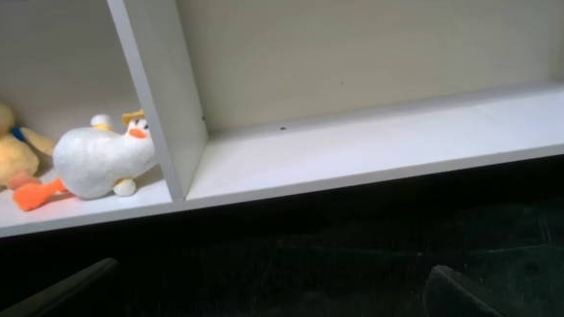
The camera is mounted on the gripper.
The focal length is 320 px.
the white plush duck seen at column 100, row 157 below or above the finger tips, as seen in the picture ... above
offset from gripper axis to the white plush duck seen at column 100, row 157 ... left 18.9 cm and down 7.3 cm
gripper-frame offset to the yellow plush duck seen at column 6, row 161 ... left 34.1 cm, down 10.4 cm and forward 27.2 cm
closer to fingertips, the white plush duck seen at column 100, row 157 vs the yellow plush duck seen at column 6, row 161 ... the white plush duck
